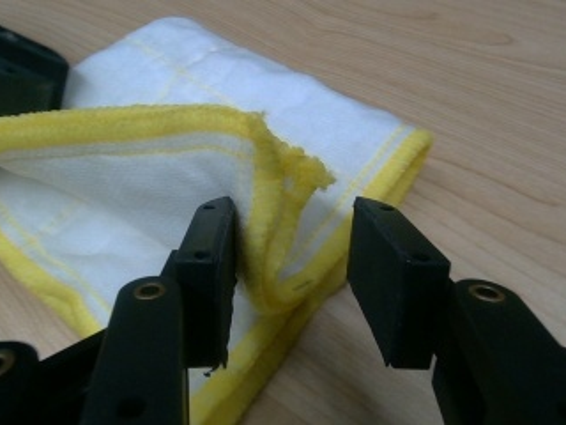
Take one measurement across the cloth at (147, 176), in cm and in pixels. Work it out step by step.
Real span ≈ 12.5 cm
Opposite edges: (49, 303), (245, 50)
Span in the image = √((245 − 49)² + (303 − 50)²) = 320 px
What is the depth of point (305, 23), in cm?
22.3
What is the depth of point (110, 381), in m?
0.05
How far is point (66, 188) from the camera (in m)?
0.12
